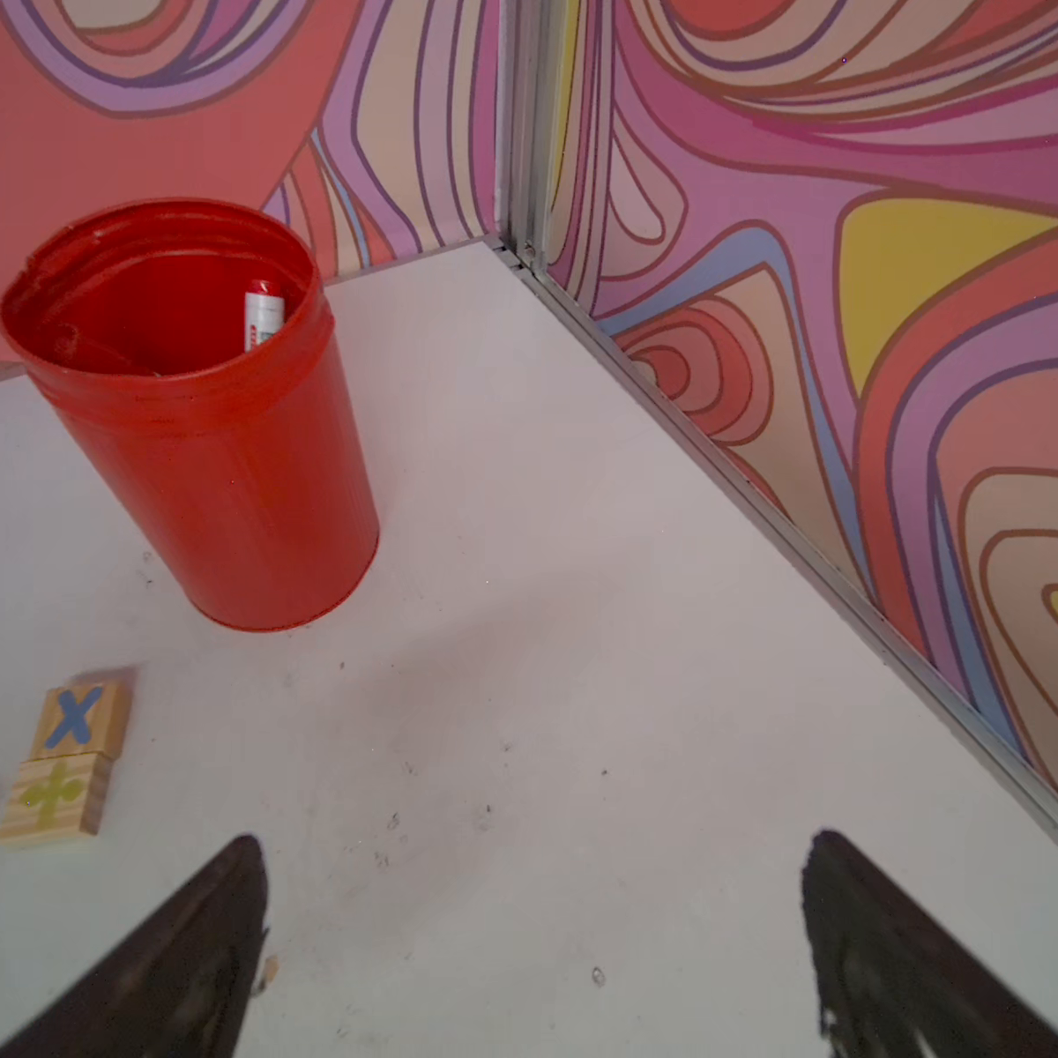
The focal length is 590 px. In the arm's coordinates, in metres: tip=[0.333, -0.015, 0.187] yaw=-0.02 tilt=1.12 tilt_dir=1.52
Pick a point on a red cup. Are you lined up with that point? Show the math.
Red cup: pixel (213, 428)
Where the gripper would land if lowered straight down: (507, 959)
Error right in the image: about -0.110 m
Error up in the image: about 0.127 m
Image right, in the arm's axes = (cos(yaw), sin(yaw)) = (cos(-0.02), sin(-0.02)) = (1.000, -0.020)
Image up, in the arm's axes = (-sin(yaw), cos(yaw)) = (0.020, 1.000)
Move = error right * image right + error up * image up = -0.110 * (1.000, -0.020) + 0.127 * (0.020, 1.000) = (-0.107, 0.129) m
Target = tip + move = (0.333, -0.015) + (-0.107, 0.129) = (0.226, 0.114) m
Length of the move = sqrt((-0.107)^2 + 0.129^2) = 0.168 m
Lined up (within 0.02 m)? 0.168 >= 0.02, so no
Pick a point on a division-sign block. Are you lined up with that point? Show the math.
Division-sign block: pixel (55, 806)
Where the gripper would land if lowered straight down: (507, 959)
Error right in the image: about -0.188 m
Error up in the image: about 0.044 m
Image right, in the arm's axes = (cos(yaw), sin(yaw)) = (cos(-0.02), sin(-0.02)) = (1.000, -0.020)
Image up, in the arm's axes = (-sin(yaw), cos(yaw)) = (0.020, 1.000)
Move = error right * image right + error up * image up = -0.188 * (1.000, -0.020) + 0.044 * (0.020, 1.000) = (-0.187, 0.048) m
Target = tip + move = (0.333, -0.015) + (-0.187, 0.048) = (0.146, 0.033) m
Length of the move = sqrt((-0.187)^2 + 0.048^2) = 0.193 m
Lined up (within 0.02 m)? 0.193 >= 0.02, so no
